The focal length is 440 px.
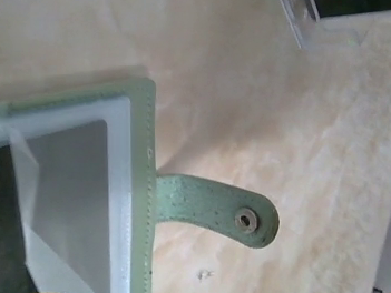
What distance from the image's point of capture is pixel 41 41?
0.401 ft

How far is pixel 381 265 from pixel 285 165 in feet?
1.548

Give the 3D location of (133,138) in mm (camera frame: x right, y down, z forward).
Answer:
(-22, -3, 152)

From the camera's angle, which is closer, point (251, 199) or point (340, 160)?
point (251, 199)

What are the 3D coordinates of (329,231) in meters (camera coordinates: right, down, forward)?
(0.115, 0.074, 0.392)

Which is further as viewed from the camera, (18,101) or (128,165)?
(128,165)

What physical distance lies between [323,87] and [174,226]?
160mm

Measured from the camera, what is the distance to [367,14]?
22.9cm

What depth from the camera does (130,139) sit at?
150mm

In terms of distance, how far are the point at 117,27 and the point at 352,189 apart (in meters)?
0.332

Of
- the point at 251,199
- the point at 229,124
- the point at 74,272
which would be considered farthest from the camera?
the point at 229,124

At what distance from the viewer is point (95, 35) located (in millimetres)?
138

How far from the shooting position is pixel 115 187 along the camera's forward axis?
0.149 metres

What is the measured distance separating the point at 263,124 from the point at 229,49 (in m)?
0.059

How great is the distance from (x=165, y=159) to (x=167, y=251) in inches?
1.79

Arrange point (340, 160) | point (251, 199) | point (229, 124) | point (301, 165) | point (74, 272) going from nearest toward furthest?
point (74, 272), point (251, 199), point (229, 124), point (301, 165), point (340, 160)

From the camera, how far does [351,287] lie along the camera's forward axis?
1.675 feet

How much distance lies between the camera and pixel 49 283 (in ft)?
0.438

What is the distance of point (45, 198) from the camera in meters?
0.125

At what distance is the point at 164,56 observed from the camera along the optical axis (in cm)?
16.6

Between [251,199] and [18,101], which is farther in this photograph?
[251,199]

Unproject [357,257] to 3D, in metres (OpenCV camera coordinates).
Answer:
(0.175, 0.123, 0.496)

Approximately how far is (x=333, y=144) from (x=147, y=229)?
0.217 meters
